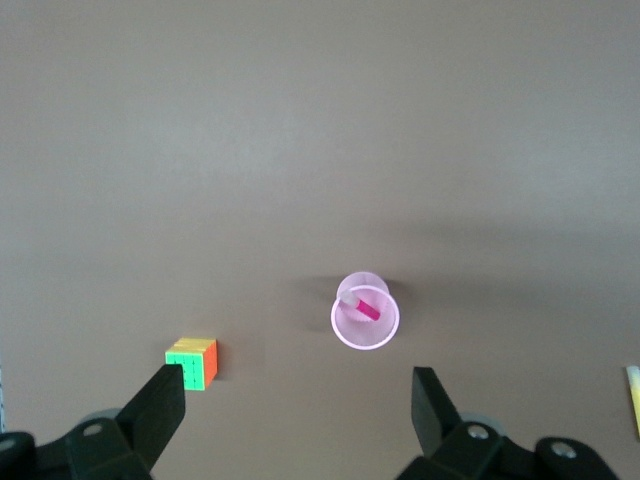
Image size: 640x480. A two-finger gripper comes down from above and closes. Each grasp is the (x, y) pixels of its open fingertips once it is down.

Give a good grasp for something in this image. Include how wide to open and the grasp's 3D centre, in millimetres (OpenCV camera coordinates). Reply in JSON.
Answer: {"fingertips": [[350, 279], [354, 314]], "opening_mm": 49, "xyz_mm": [41, 73, 535]}

